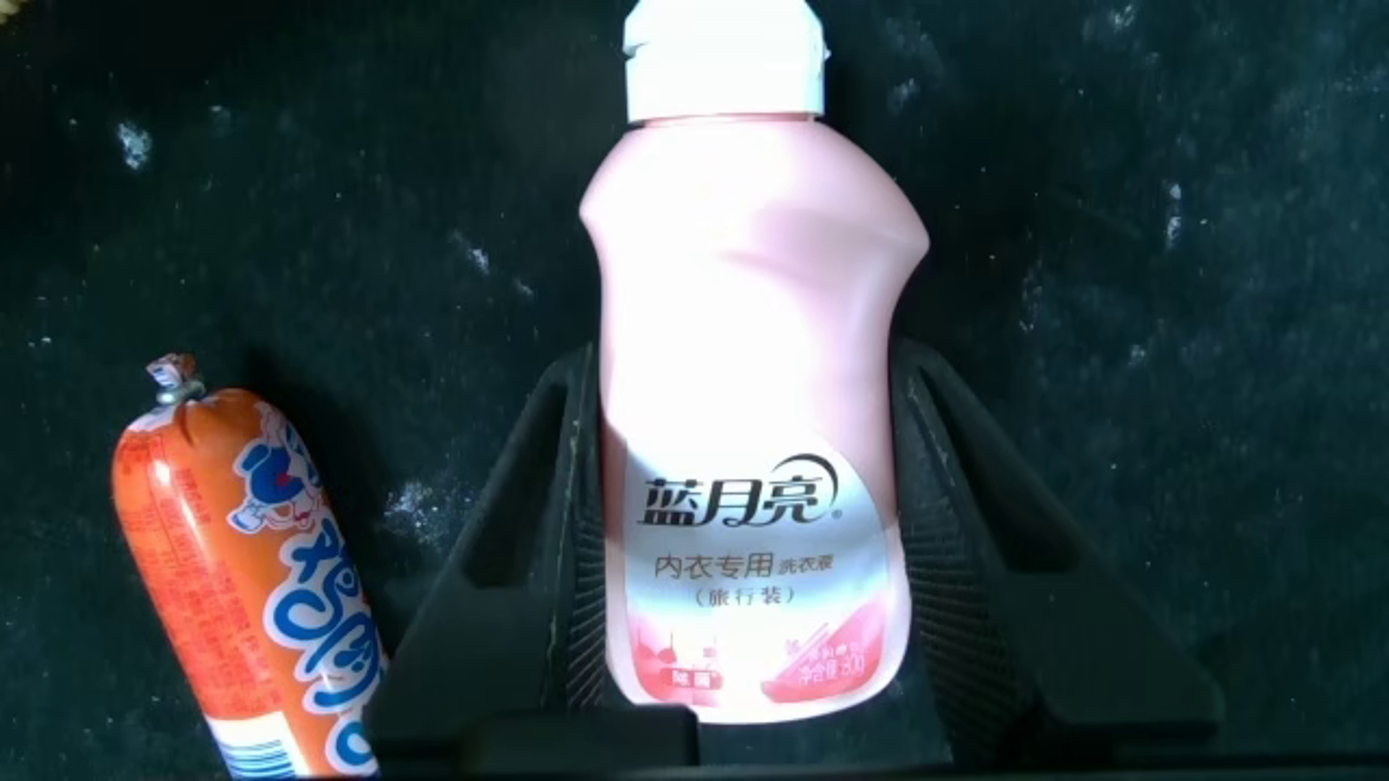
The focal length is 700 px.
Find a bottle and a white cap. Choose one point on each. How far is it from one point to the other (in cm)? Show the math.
Bottle: pixel (754, 226), depth ≈ 9.2 cm
White cap: pixel (725, 55), depth ≈ 9.2 cm
Offset in the image plane ≈ 2.3 cm
Depth offset = 9.2 - 9.2 = 0.0 cm
Total distance = √(offset in the image plane² + depth offset²) = √(2.3² + 0.0²) = 2.3 cm
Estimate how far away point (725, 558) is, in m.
0.100
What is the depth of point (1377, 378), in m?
0.136
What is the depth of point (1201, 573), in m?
0.146
